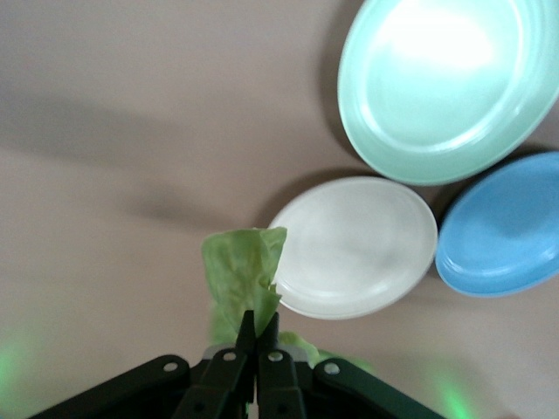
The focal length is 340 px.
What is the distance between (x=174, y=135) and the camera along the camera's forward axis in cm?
30.9

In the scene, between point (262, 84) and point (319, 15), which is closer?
point (319, 15)

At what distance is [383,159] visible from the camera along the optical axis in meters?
0.316

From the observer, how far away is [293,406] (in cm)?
8.6

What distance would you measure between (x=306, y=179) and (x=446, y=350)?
0.392 metres

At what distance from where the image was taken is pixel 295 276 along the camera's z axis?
0.399 m

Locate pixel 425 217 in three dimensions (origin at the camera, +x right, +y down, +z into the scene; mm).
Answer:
(151, 5, 355)

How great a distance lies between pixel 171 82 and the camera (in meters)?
0.284

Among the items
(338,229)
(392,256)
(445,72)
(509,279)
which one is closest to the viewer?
(445,72)

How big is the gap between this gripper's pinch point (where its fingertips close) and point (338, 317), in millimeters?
285

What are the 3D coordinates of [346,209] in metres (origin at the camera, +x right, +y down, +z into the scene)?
(0.067, -0.004, 0.356)

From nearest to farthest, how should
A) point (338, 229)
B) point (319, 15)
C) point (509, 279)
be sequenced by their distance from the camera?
point (319, 15)
point (338, 229)
point (509, 279)

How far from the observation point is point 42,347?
44.8 cm

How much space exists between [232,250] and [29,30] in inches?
9.72

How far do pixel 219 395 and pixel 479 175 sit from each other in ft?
1.183

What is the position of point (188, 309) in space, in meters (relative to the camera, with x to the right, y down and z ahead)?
(-0.120, 0.123, 0.432)

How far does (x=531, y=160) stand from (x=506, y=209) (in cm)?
6.8

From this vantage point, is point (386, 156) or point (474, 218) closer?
point (386, 156)

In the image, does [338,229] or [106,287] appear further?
[106,287]

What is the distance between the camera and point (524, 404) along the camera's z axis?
25.58 inches

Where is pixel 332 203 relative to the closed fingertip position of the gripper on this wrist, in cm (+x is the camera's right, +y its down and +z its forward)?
(6.2, -7.2, 18.6)

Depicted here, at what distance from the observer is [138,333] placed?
0.449m

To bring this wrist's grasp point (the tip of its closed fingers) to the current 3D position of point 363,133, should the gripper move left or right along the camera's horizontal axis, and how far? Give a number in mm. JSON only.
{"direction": "right", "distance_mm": 83}

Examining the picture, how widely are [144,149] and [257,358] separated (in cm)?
25.1

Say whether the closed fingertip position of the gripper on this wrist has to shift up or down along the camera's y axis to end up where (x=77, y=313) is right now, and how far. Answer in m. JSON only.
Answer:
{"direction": "down", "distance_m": 0.064}

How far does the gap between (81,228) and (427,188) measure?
368mm

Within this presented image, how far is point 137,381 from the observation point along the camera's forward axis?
0.102m
